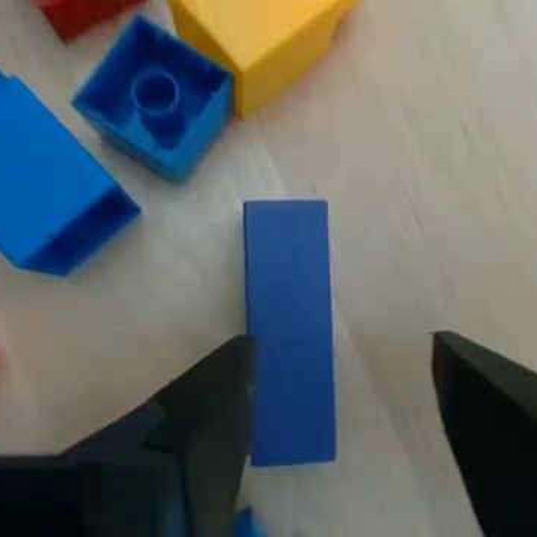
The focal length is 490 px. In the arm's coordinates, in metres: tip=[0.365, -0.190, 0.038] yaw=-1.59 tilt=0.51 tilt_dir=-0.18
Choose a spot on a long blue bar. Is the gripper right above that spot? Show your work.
Long blue bar: at (288, 321)
Spot straight below the gripper: (324, 350)
Offset right in the image ≈ -0.010 m
Offset up in the image ≈ 0.008 m
Image right, in the arm's axes = (cos(yaw), sin(yaw)) = (cos(-1.59), sin(-1.59)) = (-0.019, -1.000)
Image up, in the arm's axes = (-sin(yaw), cos(yaw)) = (1.000, -0.019)
Move = offset right * image right + offset up * image up = -0.010 * (-0.019, -1.000) + 0.008 * (1.000, -0.019) = (0.008, 0.010) m
New position = tip + move = (0.365, -0.190) + (0.008, 0.010) = (0.373, -0.180) m
Distance to move = sqrt(0.008^2 + 0.010^2) = 0.013 m
Lined up (within 0.02 m)? 0.013 < 0.02, so yes
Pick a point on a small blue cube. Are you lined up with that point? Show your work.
Small blue cube: at (152, 97)
Spot straight below the gripper: (324, 350)
Offset right in the image ≈ -0.048 m
Offset up in the image ≈ 0.069 m
Image right, in the arm's axes = (cos(yaw), sin(yaw)) = (cos(-1.59), sin(-1.59)) = (-0.019, -1.000)
Image up, in the arm's axes = (-sin(yaw), cos(yaw)) = (1.000, -0.019)
Move = offset right * image right + offset up * image up = -0.048 * (-0.019, -1.000) + 0.069 * (1.000, -0.019) = (0.070, 0.047) m
New position = tip + move = (0.365, -0.190) + (0.070, 0.047) = (0.435, -0.143) m
Distance to move = sqrt(0.070^2 + 0.047^2) = 0.084 m
Lined up (within 0.02 m)? 0.084 >= 0.02, so no
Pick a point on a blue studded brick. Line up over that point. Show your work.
Blue studded brick: at (17, 155)
Spot straight below the gripper: (324, 350)
Offset right in the image ≈ -0.077 m
Offset up in the image ≈ 0.046 m
Image right, in the arm's axes = (cos(yaw), sin(yaw)) = (cos(-1.59), sin(-1.59)) = (-0.019, -1.000)
Image up, in the arm's axes = (-sin(yaw), cos(yaw)) = (1.000, -0.019)
Move = offset right * image right + offset up * image up = -0.077 * (-0.019, -1.000) + 0.046 * (1.000, -0.019) = (0.047, 0.076) m
New position = tip + move = (0.365, -0.190) + (0.047, 0.076) = (0.412, -0.114) m
Distance to move = sqrt(0.047^2 + 0.076^2) = 0.089 m
Lined up before moving (within 0.02 m)? 0.089 >= 0.02, so no
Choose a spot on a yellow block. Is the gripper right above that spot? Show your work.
Yellow block: at (254, 38)
Spot straight below the gripper: (324, 350)
Offset right in the image ≈ -0.021 m
Offset up in the image ≈ 0.080 m
Image right, in the arm's axes = (cos(yaw), sin(yaw)) = (cos(-1.59), sin(-1.59)) = (-0.019, -1.000)
Image up, in the arm's axes = (-sin(yaw), cos(yaw)) = (1.000, -0.019)
Move = offset right * image right + offset up * image up = -0.021 * (-0.019, -1.000) + 0.080 * (1.000, -0.019) = (0.080, 0.019) m
New position = tip + move = (0.365, -0.190) + (0.080, 0.019) = (0.445, -0.171) m
Distance to move = sqrt(0.080^2 + 0.019^2) = 0.082 m
Lined up (within 0.02 m)? 0.082 >= 0.02, so no
